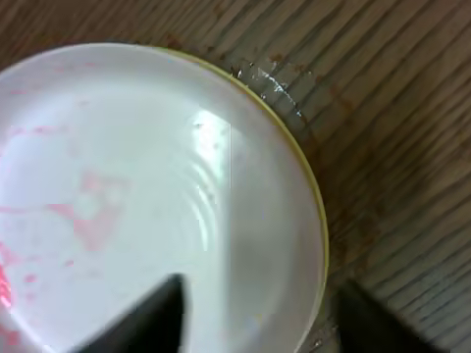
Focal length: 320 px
Give the along-axis distance from the fingertip plane to the white plate seen at (130, 176). In mm, please. Format: JSON
Answer:
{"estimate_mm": 74}
how far left-right is the white plate seen at (130, 176) relative to the hand
In mm, please. Format: JSON Positive means right.
Answer:
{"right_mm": -66}
